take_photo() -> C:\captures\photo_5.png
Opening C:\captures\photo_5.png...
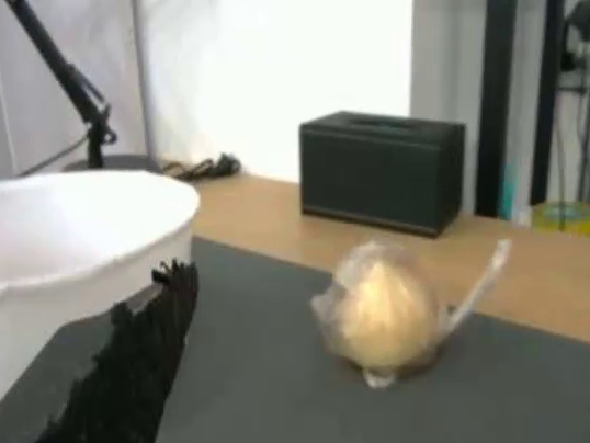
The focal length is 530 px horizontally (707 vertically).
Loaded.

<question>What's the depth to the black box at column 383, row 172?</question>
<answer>68.9 centimeters</answer>
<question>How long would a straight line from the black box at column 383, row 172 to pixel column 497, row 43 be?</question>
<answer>28.4 centimeters</answer>
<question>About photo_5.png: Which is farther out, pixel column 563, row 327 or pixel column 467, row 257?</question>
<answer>pixel column 467, row 257</answer>
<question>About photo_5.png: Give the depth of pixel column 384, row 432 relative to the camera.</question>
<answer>36.2 centimeters</answer>
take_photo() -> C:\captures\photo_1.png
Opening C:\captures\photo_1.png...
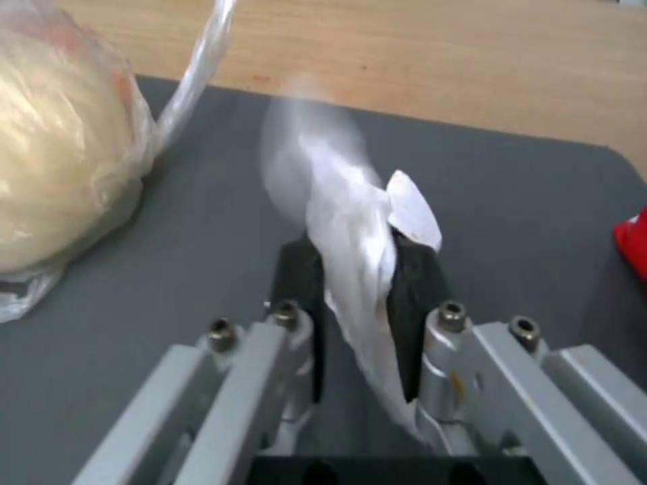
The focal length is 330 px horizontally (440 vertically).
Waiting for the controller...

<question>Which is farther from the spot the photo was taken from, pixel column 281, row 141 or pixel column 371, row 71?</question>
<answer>pixel column 371, row 71</answer>
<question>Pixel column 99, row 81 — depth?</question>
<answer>13.9 centimeters</answer>
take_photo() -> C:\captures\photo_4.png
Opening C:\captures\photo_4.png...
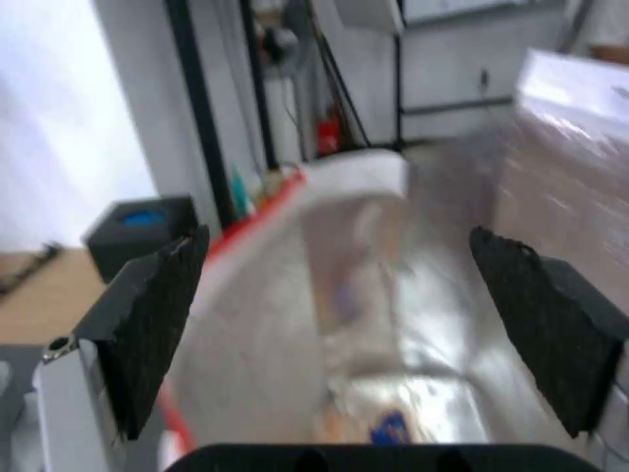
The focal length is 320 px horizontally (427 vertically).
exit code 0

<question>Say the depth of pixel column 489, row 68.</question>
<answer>271.2 centimeters</answer>
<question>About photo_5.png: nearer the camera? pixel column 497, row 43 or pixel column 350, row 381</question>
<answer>pixel column 350, row 381</answer>
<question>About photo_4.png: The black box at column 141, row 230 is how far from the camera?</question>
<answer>67.8 centimeters</answer>
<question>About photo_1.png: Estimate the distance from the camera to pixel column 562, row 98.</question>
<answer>27.1 centimeters</answer>
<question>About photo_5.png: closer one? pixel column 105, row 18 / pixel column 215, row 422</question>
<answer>pixel column 215, row 422</answer>
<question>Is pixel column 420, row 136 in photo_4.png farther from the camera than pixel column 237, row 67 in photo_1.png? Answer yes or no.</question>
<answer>yes</answer>
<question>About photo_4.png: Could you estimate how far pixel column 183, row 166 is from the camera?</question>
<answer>87.8 centimeters</answer>
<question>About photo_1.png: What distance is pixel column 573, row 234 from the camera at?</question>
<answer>18.2 centimeters</answer>
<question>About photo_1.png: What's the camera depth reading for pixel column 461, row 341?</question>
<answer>8.2 centimeters</answer>
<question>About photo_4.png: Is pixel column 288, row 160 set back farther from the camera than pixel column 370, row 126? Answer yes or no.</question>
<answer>no</answer>
